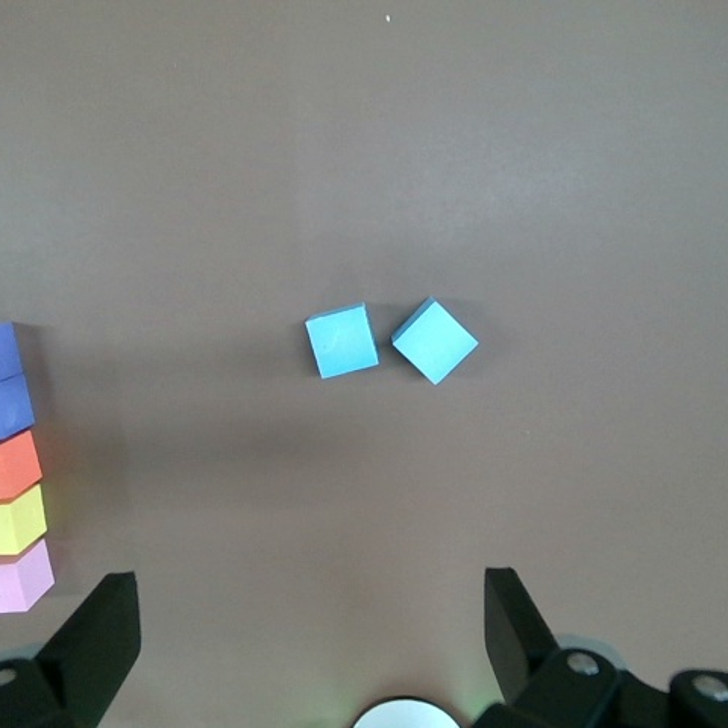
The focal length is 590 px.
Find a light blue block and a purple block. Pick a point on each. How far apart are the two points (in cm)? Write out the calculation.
Light blue block: at (433, 340), depth ≈ 58.1 cm
Purple block: at (5, 584), depth ≈ 65.1 cm
Difference across the image ≈ 54.0 cm
Depth difference = 65.1 − 58.1 = 7.0 cm
Total distance = √(difference across the image² + depth difference²) = √(54.0² + 7.0²) = 54.5 cm
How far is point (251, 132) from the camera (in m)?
0.60
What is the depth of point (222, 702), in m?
0.74
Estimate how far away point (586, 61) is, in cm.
56.9
